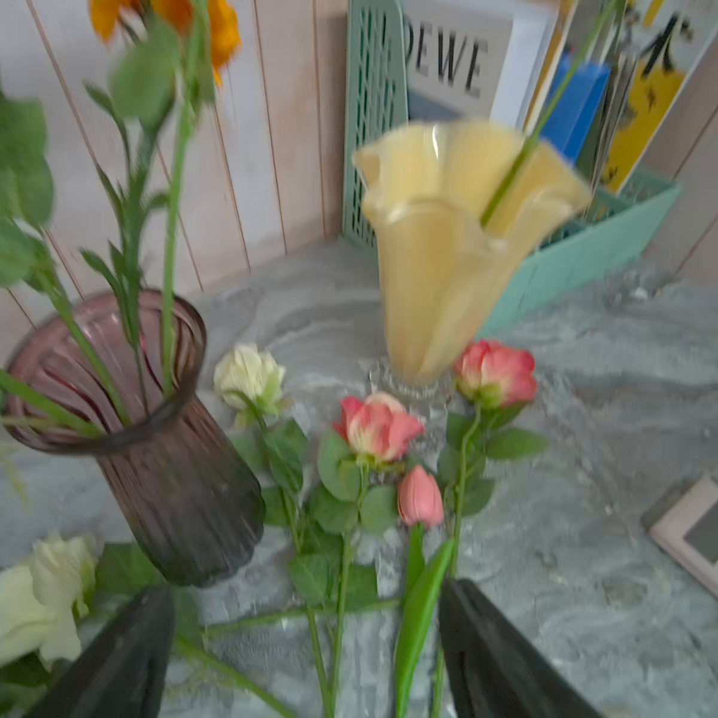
**Question:** To line up the gripper with the purple vase, which way, left or right, should the gripper be moved in the camera's view? Answer in JSON.
**Answer:** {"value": "left"}

**Question:** Suppose a grasp at the current spot misses the purple vase. Seen from the camera, which side of the empty grasp is the purple vase on, right or left? Answer in JSON.
**Answer:** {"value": "left"}

